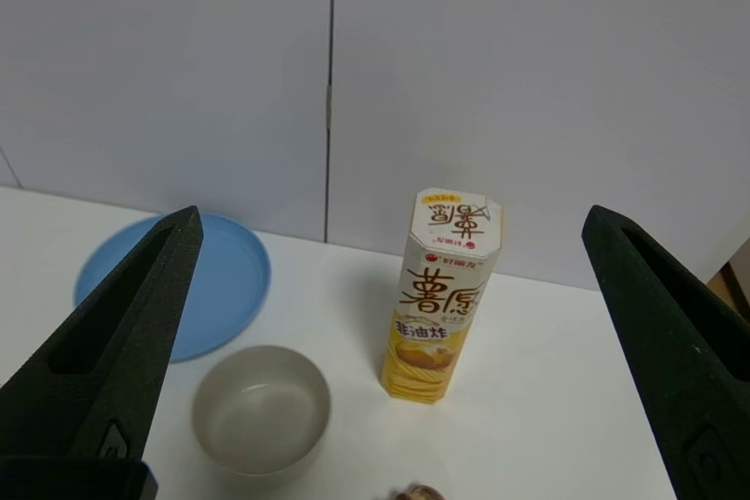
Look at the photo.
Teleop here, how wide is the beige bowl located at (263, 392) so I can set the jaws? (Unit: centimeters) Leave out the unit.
11.5
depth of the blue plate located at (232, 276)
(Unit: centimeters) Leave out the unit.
56.8
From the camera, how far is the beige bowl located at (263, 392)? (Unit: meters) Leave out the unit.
0.467
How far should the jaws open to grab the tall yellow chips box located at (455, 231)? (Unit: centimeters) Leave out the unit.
5.6
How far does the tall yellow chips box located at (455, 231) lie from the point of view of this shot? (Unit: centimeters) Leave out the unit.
32.6
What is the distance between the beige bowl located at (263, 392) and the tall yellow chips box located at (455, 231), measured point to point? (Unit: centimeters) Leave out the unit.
25.2
